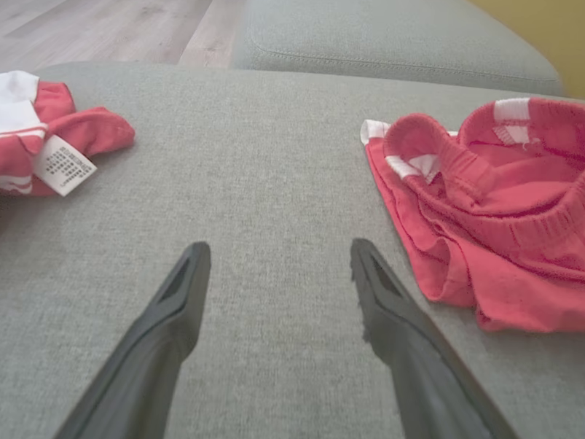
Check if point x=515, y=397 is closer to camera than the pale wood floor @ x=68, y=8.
Yes.
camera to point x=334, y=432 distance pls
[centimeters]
Roughly 13.3 cm.
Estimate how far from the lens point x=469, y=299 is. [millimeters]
About 165 mm from the camera.
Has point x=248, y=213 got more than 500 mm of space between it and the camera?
No.
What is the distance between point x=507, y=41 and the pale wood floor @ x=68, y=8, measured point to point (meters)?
About 1.891 m apart.
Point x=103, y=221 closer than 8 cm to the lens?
No.
